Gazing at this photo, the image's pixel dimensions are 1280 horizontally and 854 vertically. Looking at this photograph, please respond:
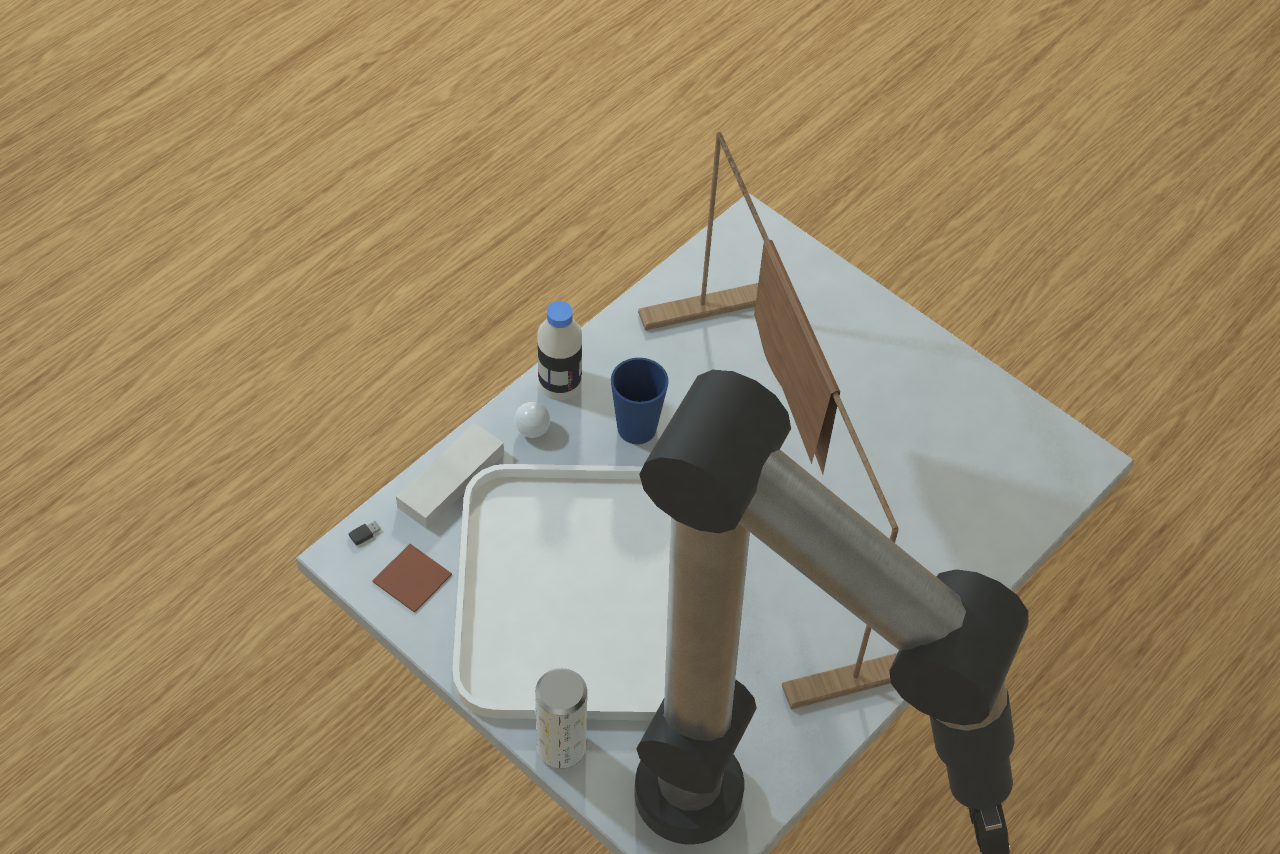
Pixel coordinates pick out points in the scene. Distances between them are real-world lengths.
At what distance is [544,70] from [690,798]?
1999 millimetres

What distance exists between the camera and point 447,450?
7.185 feet

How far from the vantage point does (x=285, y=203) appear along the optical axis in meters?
3.362

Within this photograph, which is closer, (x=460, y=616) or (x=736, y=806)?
(x=736, y=806)

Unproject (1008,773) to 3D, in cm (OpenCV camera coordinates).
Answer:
(32.5, 30.6, 164.6)

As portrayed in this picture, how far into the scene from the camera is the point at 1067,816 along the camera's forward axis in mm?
2726

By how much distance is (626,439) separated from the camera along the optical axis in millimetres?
2231

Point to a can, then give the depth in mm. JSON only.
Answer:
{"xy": [561, 717], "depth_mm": 1885}

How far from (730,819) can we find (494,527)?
0.451 metres

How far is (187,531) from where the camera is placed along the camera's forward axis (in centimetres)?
295.6

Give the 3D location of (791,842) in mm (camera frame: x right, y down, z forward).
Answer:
(218, 599, 2688)

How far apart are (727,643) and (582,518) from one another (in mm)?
538

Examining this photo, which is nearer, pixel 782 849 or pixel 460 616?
pixel 460 616

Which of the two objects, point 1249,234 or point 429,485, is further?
point 1249,234

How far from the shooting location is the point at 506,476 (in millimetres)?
2195

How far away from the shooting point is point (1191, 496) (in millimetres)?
3060

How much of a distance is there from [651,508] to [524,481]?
153mm

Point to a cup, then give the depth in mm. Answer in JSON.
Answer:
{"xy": [638, 398], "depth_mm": 2237}

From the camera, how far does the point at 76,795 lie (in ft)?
8.836
